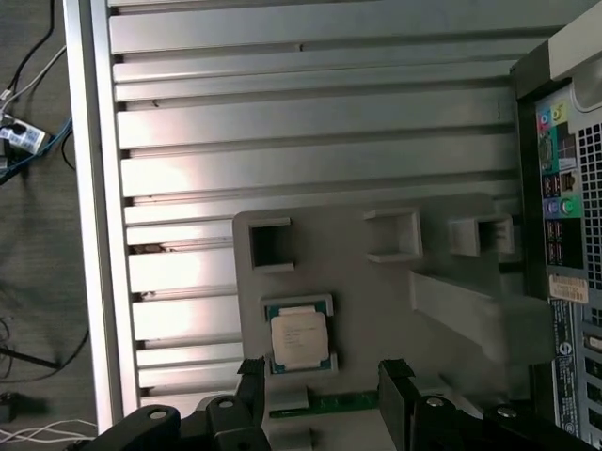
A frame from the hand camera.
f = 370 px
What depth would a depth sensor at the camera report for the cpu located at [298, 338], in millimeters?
289 millimeters
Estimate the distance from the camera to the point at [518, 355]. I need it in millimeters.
168 millimeters
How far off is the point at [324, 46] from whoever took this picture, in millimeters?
310 millimeters
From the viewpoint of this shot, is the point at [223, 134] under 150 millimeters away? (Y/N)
N
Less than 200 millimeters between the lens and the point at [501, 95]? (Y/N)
N
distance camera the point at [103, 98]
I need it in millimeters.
303 millimeters
